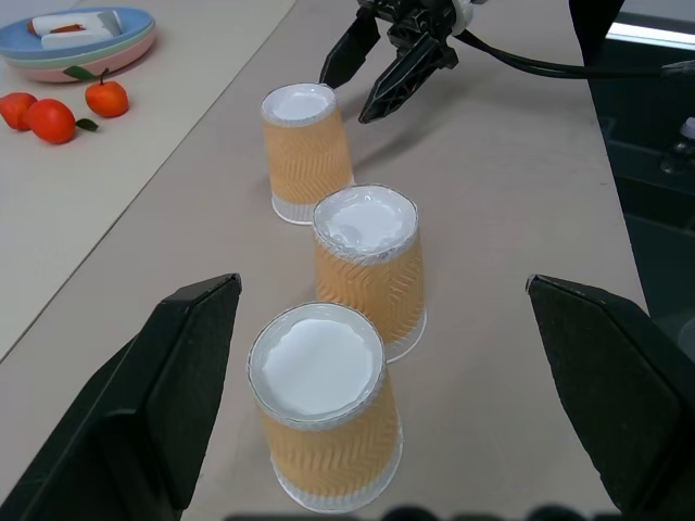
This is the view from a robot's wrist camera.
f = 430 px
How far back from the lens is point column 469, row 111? 41.7 cm
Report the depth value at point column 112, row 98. 45.7 cm
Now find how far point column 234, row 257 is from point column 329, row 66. 19.1 cm
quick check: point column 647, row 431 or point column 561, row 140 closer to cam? point column 647, row 431
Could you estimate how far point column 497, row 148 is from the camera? 37.6 cm
